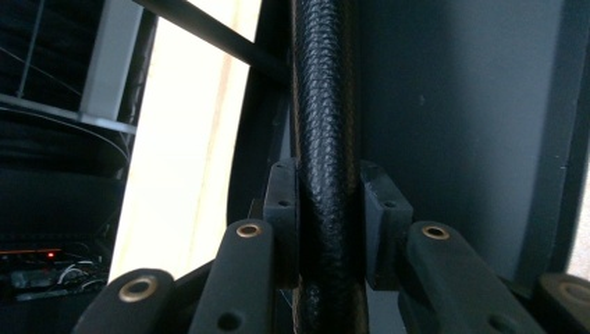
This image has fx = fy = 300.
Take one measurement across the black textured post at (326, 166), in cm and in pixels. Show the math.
Real size ≈ 1.9 cm
Endpoints: (298, 167), (358, 165)
Size in pixels = √((358 - 298)² + (167 - 165)²) = 60 px
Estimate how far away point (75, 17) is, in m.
1.36
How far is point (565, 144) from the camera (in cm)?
11.3
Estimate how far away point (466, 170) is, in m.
0.13
